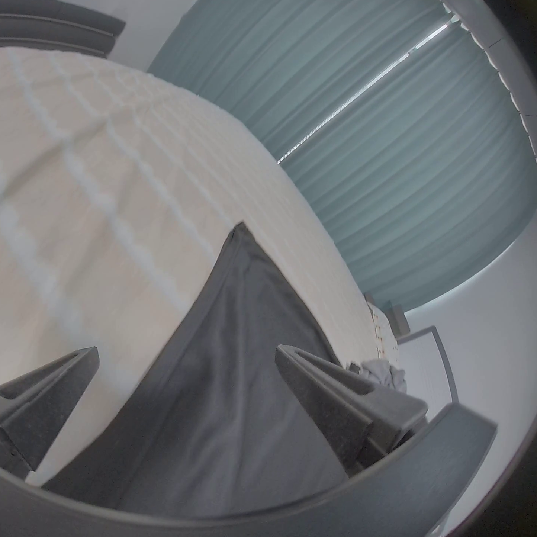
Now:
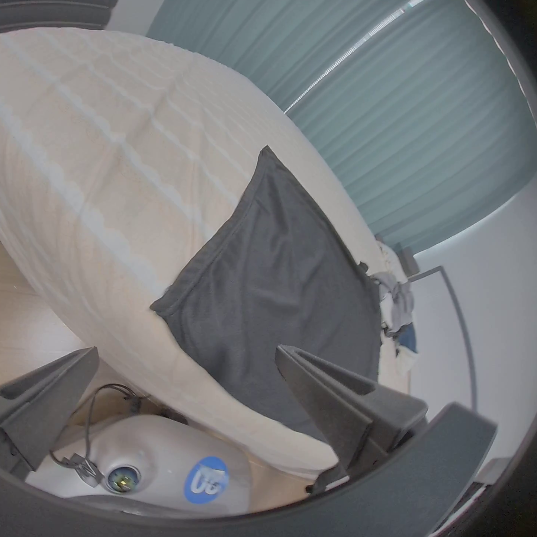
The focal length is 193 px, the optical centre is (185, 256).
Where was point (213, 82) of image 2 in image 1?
[187, 122]
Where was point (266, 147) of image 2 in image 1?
[240, 225]
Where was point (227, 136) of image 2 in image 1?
[168, 213]
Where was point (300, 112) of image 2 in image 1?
[296, 161]
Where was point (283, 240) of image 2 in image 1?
[220, 431]
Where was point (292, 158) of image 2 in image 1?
[279, 228]
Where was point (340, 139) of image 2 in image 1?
[335, 192]
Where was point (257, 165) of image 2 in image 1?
[211, 267]
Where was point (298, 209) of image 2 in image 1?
[271, 336]
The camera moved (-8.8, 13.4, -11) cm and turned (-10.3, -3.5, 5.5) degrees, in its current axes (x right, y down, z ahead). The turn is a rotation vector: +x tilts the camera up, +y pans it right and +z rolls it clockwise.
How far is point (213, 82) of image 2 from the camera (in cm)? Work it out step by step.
Same point in image 1: (187, 122)
Lens distortion: too large to triangulate
Depth ≈ 44.7 cm
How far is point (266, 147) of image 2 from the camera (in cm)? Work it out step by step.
Same point in image 1: (240, 225)
Lens distortion: too large to triangulate
Depth ≈ 37.1 cm
